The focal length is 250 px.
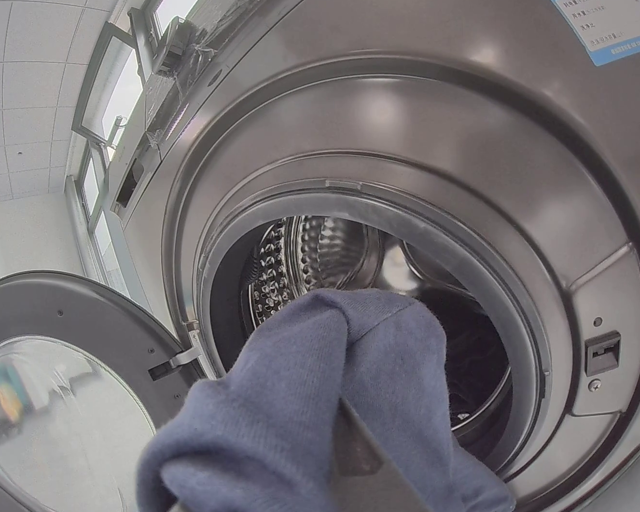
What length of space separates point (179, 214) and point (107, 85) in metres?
2.418

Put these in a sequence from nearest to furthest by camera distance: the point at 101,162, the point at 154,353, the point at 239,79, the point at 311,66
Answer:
the point at 311,66
the point at 239,79
the point at 154,353
the point at 101,162

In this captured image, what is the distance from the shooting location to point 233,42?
13.7 centimetres

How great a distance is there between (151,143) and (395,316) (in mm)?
281

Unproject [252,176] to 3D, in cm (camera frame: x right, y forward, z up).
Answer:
(-5.1, 18.0, 6.0)

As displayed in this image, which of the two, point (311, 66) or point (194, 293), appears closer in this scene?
point (311, 66)

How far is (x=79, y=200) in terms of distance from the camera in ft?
7.556

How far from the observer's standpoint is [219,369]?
0.289 m

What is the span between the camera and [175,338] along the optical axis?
0.955 feet

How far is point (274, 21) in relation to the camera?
121 millimetres

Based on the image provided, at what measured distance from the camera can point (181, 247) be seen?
0.258m

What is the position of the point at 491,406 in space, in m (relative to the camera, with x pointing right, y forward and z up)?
(0.165, 0.192, -0.142)

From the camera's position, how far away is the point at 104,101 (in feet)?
4.946

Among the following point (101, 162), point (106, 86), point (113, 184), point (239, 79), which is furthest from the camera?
point (101, 162)

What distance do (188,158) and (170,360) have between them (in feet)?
0.792

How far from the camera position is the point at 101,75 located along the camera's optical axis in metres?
1.257

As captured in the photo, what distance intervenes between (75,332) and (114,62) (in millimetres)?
2286

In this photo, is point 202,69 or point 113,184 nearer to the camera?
point 202,69

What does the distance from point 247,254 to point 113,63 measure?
2339 mm

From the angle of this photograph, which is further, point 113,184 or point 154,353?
point 113,184

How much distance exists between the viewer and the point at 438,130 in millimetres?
110

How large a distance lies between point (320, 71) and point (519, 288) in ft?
0.525

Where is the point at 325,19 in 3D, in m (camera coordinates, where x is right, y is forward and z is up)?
(0.006, 0.109, 0.136)
